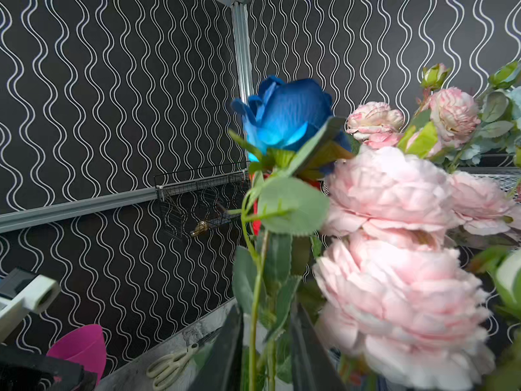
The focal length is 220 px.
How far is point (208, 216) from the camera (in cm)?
74.8
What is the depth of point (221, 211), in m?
0.784
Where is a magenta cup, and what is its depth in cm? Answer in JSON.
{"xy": [87, 336], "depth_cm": 44.7}
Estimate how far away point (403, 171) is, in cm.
10.5
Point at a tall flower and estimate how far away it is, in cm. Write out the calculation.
Position in the image: (454, 108)
Opposite edges: (442, 89), (468, 139)
Size in pixels = √((468 − 442)² + (139 − 89)²) = 56 px
True size ≈ 6.9 cm
Distance = focal length × true size / size in pixels = 220 × 6.9 / 56 = 27.1 cm
